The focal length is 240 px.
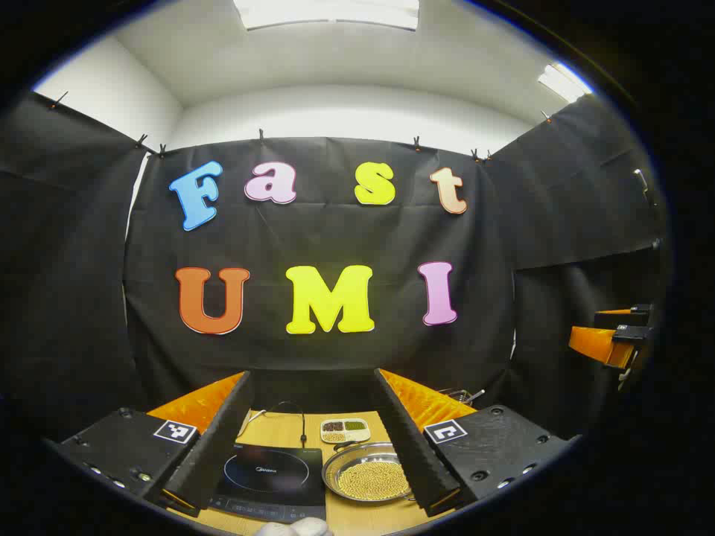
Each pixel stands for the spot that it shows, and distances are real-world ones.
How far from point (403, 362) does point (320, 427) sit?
0.427 meters

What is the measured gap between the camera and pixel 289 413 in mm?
679

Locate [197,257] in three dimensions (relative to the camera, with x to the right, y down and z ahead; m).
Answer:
(-0.603, -0.047, 0.759)

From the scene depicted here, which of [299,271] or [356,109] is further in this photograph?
[356,109]

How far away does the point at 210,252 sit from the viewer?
30.59 inches

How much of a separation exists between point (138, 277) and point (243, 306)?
491mm

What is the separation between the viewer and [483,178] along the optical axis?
1.076m

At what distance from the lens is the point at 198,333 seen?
70.8 centimetres

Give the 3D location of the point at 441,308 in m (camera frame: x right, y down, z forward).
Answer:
(0.351, 0.186, 0.934)

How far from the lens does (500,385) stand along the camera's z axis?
2.733ft

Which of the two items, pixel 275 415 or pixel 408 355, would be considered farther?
pixel 408 355

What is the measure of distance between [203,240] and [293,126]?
2.940 ft

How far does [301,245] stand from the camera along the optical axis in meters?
0.871

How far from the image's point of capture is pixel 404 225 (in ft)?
3.199

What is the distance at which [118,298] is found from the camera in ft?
1.833

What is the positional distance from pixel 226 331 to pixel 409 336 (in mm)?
696

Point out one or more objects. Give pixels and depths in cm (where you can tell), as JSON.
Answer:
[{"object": "light wooden counter", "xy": [357, 517]}, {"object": "shallow round metal pot", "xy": [367, 473]}, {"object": "small white divided dish", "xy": [344, 429], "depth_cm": 58.2}, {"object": "flat black induction cooktop", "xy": [269, 481]}]
